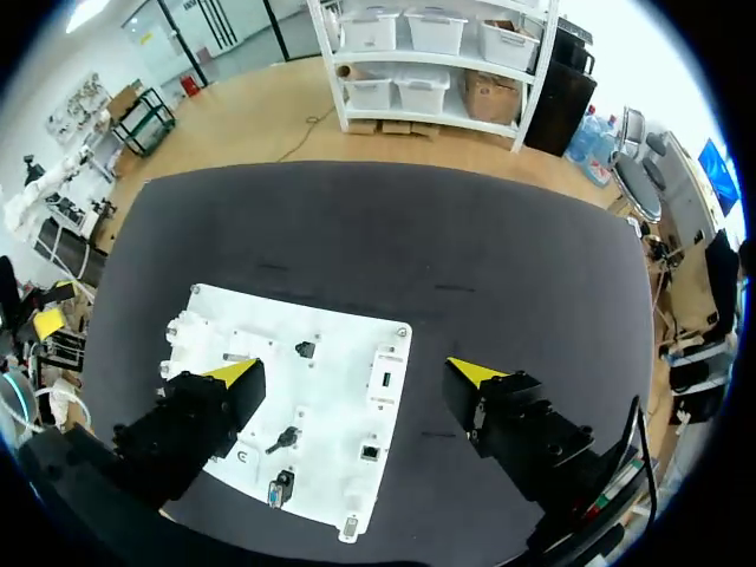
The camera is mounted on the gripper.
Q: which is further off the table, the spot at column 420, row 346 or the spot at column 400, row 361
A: spot at column 400, row 361
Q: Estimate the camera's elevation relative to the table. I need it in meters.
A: 0.263
